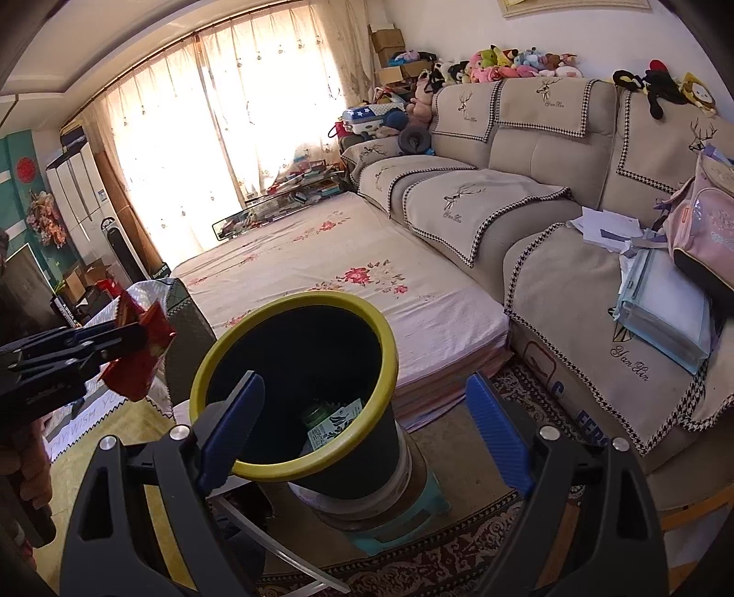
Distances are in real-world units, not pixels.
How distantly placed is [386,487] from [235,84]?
2.944m

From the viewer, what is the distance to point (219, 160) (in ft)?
7.164

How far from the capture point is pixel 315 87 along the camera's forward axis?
2076 millimetres

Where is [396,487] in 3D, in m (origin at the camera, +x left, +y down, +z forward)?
(-0.050, 0.296, 0.372)

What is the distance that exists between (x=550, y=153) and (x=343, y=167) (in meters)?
1.848

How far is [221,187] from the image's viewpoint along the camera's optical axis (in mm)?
2326

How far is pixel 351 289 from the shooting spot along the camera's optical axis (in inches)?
46.33

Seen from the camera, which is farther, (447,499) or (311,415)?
(447,499)

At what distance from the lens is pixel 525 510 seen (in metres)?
0.043

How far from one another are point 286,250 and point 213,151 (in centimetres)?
150.0

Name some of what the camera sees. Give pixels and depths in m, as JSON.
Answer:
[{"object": "wrapper", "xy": [138, 354], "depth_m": 0.143}]

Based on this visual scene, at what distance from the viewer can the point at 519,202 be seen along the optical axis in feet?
2.650

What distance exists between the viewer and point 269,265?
158.8 centimetres

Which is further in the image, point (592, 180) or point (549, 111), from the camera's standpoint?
point (549, 111)

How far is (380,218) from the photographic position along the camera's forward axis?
66.67 inches

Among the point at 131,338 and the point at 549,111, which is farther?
the point at 549,111

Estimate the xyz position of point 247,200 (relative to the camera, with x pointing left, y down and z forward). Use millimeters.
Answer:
(1141, -975, 2479)

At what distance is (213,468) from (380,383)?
170 mm
